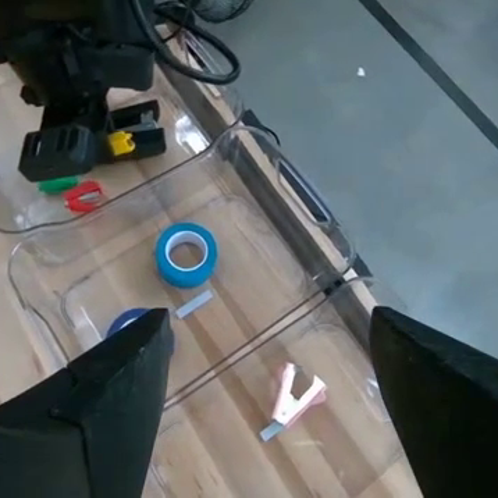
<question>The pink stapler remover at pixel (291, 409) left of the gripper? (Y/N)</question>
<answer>N</answer>
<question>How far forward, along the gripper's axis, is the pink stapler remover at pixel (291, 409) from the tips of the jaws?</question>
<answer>24.4cm along the approach axis.</answer>
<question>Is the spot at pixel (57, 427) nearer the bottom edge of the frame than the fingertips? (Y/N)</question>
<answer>Y.</answer>
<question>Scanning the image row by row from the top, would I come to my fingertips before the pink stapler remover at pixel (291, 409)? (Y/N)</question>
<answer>Y.</answer>
